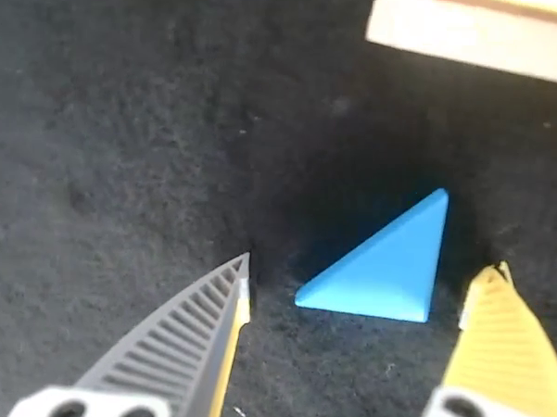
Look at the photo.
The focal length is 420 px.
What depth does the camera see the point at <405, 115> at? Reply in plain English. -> About 9.5 cm from the camera.
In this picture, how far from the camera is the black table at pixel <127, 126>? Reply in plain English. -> 10.7 cm.
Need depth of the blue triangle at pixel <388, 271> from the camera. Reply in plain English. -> About 10.4 cm.
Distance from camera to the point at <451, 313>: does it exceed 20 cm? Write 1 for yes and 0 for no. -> 0
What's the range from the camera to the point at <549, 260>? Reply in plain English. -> The point at <549, 260> sits about 10.2 cm away.
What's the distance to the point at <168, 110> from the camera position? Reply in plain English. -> Somewhere near 10.4 cm.
